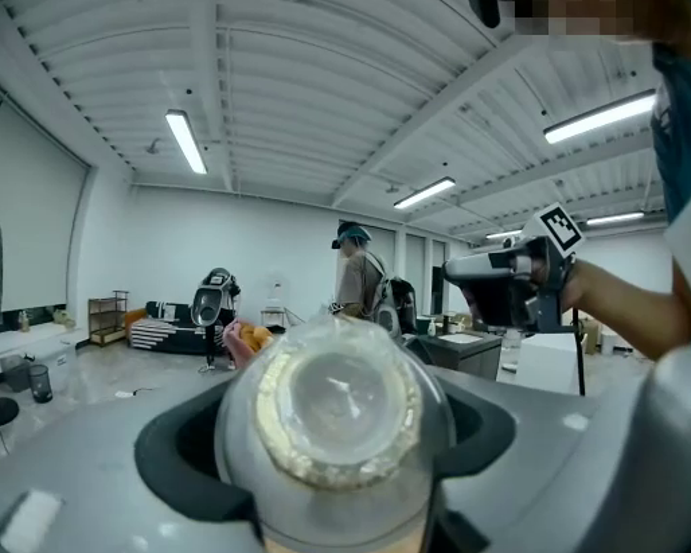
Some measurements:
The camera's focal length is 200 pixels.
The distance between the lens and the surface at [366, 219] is 4.60 m.
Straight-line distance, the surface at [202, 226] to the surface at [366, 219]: 3.42 m.
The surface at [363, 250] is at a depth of 1.24 m.
